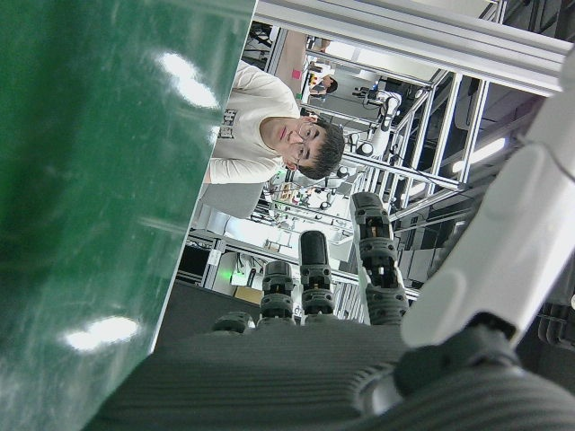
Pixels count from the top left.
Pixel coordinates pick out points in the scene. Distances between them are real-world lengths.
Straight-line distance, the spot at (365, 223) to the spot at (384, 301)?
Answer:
approximately 5.3 centimeters
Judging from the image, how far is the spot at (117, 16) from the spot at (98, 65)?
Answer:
approximately 1.7 centimeters
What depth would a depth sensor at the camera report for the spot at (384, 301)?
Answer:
approximately 19.3 centimeters
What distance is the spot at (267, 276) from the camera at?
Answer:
approximately 27.2 centimeters
